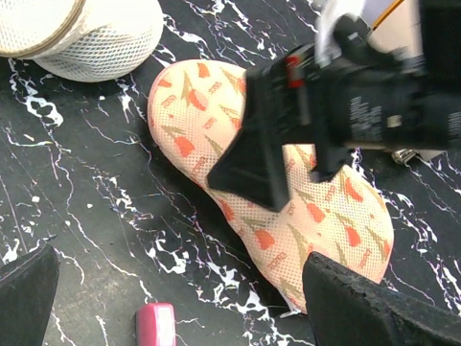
> With pixel x growing to the right, is the x of the cream pouch minus the x of the pink block at x=155, y=330 positive or negative?
[1] negative
[2] positive
1
> Sliding the cream pouch away from the pink block at x=155, y=330? Push it right or left, as the camera sees it?
[1] right
[2] left
2
